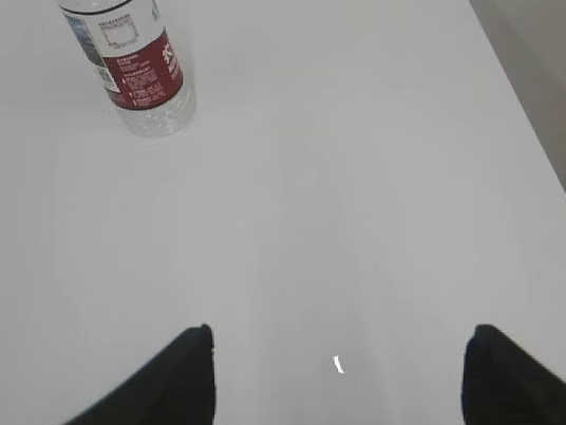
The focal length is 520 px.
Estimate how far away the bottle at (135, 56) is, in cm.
39.2
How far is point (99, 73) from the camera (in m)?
0.40
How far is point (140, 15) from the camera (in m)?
0.36
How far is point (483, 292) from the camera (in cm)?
36.3
